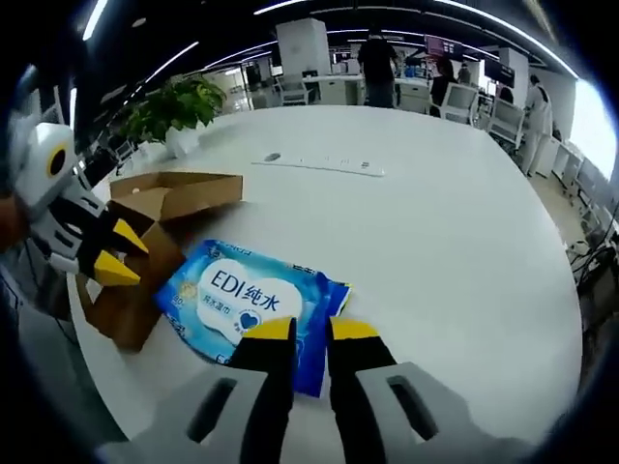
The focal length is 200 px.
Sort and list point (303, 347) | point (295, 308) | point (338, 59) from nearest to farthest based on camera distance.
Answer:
point (303, 347) < point (295, 308) < point (338, 59)

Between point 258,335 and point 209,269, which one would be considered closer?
point 258,335

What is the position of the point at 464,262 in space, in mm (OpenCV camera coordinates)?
(194, 43, 199)

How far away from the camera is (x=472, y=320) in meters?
0.15

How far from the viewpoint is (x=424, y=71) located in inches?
123.30

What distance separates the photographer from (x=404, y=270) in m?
0.21

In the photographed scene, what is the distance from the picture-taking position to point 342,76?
254.6cm

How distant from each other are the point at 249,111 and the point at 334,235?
1057mm

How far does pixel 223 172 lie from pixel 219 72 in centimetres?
670.9

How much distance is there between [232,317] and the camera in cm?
15.4

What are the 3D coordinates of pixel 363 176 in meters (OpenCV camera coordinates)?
(0.096, -0.093, 0.351)

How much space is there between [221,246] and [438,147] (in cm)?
53.8

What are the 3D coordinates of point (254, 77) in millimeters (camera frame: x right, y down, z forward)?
(-1631, -4449, 4664)

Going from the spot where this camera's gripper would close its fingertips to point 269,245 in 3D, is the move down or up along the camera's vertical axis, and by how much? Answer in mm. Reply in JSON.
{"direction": "up", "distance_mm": 33}

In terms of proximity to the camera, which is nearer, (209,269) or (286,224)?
(209,269)

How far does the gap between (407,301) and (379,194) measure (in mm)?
180

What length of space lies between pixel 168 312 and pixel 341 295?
0.17m

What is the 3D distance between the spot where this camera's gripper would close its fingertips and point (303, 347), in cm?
3.9

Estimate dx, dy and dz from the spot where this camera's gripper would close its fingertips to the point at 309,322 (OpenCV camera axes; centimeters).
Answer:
(-1.1, 1.9, 2.1)

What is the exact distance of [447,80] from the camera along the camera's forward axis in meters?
1.34

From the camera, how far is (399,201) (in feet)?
0.96

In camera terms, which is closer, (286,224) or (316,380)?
(316,380)

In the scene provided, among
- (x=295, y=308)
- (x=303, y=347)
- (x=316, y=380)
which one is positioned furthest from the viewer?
(x=295, y=308)

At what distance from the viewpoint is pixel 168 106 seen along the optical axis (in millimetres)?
460

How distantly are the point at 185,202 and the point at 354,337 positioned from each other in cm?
22.7

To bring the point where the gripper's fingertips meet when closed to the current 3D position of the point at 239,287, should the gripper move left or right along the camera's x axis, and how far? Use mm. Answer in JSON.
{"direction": "left", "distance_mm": 77}

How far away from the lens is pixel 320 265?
23.0cm
